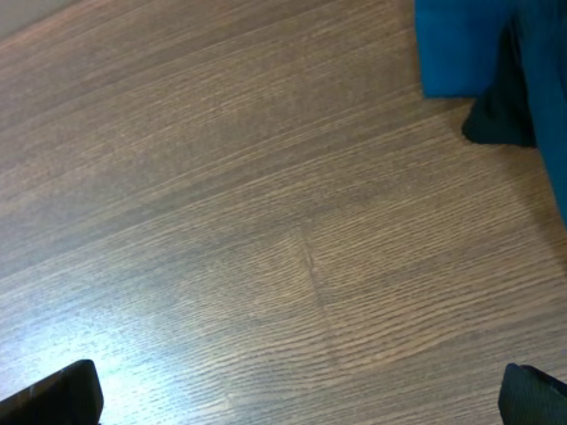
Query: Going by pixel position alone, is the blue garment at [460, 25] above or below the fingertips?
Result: In the photo, the blue garment at [460, 25] is above the fingertips.
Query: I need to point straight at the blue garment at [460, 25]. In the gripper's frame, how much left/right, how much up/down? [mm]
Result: Go 100 millimeters right and 81 millimeters up.
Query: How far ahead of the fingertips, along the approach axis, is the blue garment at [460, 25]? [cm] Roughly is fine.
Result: 24 centimeters or so.
